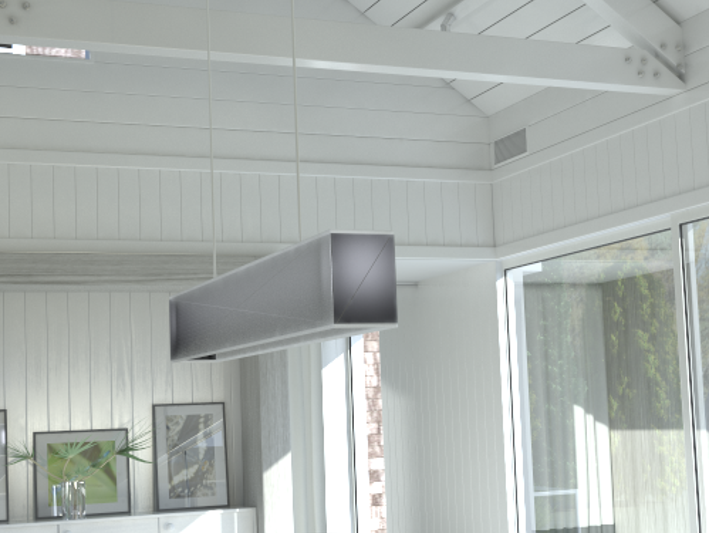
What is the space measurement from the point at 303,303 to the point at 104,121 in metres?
4.66

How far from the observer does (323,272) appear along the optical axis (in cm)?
363

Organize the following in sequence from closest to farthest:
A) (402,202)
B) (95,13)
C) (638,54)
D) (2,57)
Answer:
(95,13)
(638,54)
(2,57)
(402,202)

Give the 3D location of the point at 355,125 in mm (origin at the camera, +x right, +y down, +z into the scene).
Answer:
(11, -979, 8757)

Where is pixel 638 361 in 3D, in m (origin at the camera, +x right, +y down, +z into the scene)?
(1.72, 0.58, 7.53)

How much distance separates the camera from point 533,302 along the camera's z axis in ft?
28.5

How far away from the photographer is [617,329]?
774cm

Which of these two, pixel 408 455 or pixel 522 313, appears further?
pixel 408 455

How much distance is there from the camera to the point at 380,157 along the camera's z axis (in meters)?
8.80

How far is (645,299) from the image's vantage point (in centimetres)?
747

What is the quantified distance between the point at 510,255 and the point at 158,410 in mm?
2667

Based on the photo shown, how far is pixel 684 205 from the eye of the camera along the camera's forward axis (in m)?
7.01

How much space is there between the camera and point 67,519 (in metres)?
7.76

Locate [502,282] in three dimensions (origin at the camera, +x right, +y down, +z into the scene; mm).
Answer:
(1072, 115, 9061)

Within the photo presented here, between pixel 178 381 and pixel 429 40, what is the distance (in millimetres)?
3176

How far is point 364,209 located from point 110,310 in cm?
186

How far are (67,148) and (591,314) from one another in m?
3.50

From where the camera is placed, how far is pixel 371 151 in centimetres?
878

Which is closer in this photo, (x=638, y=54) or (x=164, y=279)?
(x=638, y=54)

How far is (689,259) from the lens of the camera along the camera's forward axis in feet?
23.0

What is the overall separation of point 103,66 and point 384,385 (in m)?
4.07

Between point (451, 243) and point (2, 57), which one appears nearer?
point (2, 57)

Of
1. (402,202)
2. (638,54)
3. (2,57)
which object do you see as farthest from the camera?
(402,202)
